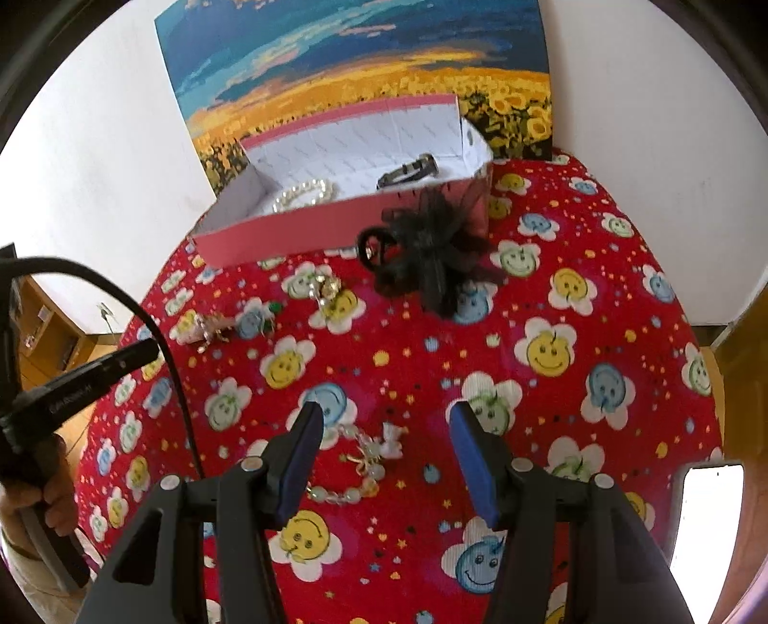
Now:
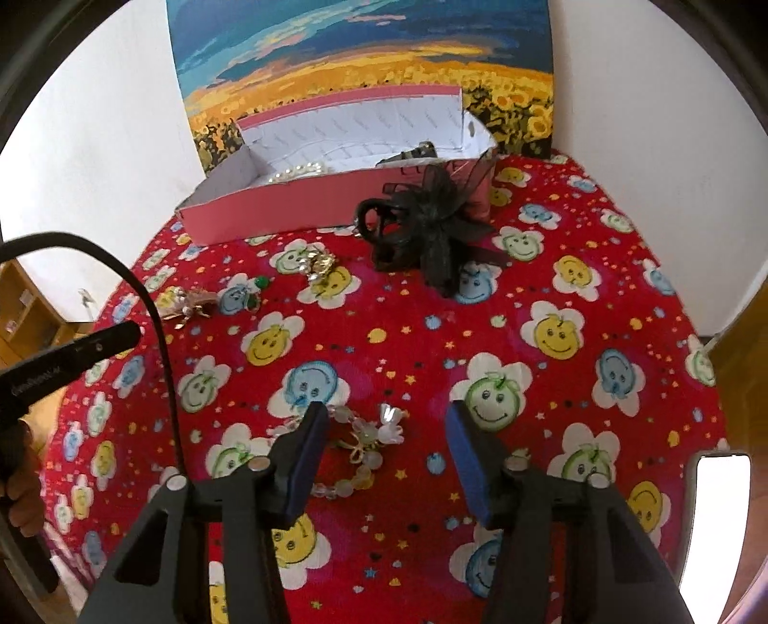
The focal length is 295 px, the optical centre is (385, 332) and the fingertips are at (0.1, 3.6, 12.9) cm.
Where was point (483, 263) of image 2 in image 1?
[480, 282]
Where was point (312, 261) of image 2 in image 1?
[320, 285]
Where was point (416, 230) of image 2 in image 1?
[413, 257]
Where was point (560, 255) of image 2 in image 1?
[557, 268]
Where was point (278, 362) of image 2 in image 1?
[293, 385]
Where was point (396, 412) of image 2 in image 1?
[396, 429]
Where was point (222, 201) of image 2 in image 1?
[231, 230]
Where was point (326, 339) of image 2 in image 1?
[335, 362]
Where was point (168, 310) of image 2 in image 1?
[189, 334]
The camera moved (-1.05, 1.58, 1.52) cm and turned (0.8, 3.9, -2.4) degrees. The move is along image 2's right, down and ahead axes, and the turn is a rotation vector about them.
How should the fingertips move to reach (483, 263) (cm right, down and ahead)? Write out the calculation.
Match in image 1: (480, 282)
Lens distortion: small
Without the rotation = (480, 282) rotated by (-0.8, -3.9, 2.4) degrees = (460, 291)
Shift in y = 291 - 263 = 28 px
Pixels from centre = 291 - 332 = -41 px
Depth = (focal length × move down - pixels from centre × move ahead) / shift = (295 × 1.58 - (-41) × 1.52) / 28 = (466.1 - (-62.32)) / 28 = 528.42 / 28 = 18.9 cm
Right of the camera ≈ 6.7 cm
Down from the camera ≈ -4.7 cm
Offset = (right, down, depth) - fingertips = (6.7, -4.7, 18.9) - (0.1, 3.6, 12.9) = (6.6, -8.3, 6.0) cm
Would the fingertips close on that exact spot? no
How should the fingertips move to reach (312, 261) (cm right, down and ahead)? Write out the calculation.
Match in image 1: (320, 285)
Lens distortion: too large to triangulate
Depth by eye ≈ 19.9 cm
Right of the camera ≈ -5.1 cm
Down from the camera ≈ -5.0 cm
Offset = (right, down, depth) - fingertips = (-5.1, -5.0, 19.9) - (0.1, 3.6, 12.9) = (-5.2, -8.6, 7.0) cm
Would the fingertips close on that exact spot? no
